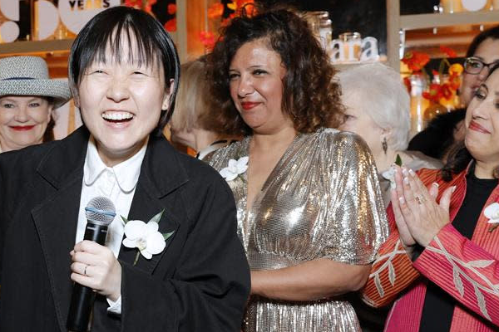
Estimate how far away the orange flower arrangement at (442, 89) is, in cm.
444.9
